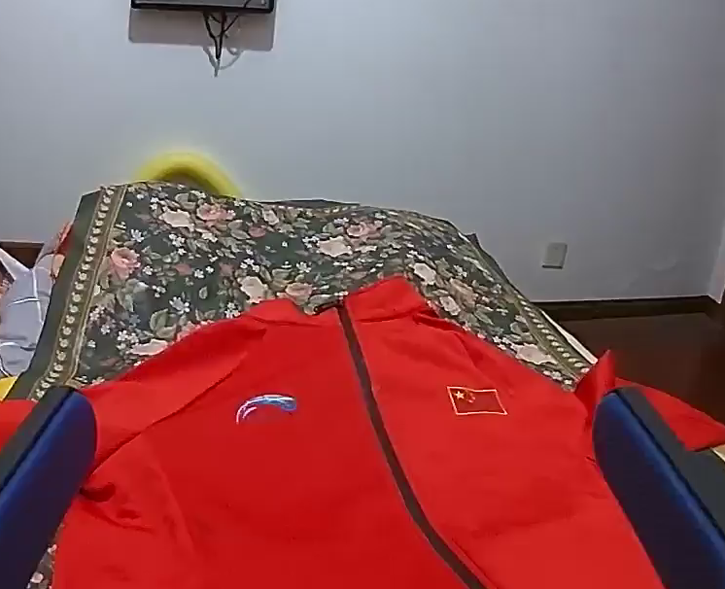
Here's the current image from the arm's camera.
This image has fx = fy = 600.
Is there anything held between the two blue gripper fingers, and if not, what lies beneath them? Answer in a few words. Nothing held; a red jacket lies beneath
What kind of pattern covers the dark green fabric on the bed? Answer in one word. Floral
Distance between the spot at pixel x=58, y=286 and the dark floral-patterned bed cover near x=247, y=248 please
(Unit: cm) Straight line: 31 cm.
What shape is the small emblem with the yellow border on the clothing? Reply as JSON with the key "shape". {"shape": "rectangle"}
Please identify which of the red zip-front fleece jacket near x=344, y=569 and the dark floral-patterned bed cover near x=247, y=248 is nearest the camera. The red zip-front fleece jacket is the nearer one.
